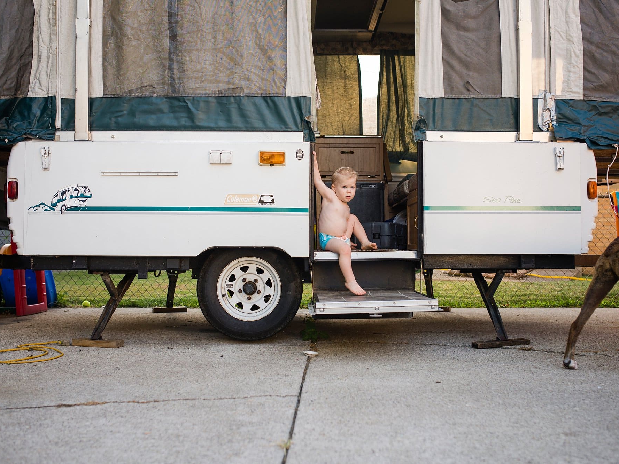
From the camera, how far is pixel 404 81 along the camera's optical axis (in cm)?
681

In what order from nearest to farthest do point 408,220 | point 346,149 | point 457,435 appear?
point 457,435 < point 408,220 < point 346,149

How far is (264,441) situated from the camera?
7.34 feet

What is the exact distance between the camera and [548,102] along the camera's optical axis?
4168 mm

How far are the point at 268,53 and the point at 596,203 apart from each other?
3020 millimetres

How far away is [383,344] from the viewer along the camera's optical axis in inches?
172

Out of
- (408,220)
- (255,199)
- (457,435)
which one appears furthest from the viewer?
(408,220)

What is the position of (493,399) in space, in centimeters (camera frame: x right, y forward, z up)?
(104, 281, -95)

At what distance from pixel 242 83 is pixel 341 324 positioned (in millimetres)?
2925

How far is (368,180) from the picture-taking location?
19.4ft

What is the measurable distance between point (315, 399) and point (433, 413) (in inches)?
25.9

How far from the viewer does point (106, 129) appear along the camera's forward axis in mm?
4125

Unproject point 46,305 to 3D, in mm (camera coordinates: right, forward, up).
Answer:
(-3442, 6583, -964)

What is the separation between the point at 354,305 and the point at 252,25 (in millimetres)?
2437

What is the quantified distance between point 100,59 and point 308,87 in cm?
172

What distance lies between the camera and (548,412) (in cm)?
258

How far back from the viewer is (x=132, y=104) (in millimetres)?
4142

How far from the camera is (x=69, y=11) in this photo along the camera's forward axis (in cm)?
414

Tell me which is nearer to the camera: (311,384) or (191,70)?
(311,384)

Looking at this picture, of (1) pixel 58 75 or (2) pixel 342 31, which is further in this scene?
(2) pixel 342 31

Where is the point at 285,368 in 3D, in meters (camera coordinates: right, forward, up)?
(-0.17, 3.50, -0.96)

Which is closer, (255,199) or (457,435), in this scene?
(457,435)

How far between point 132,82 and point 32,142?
3.06ft
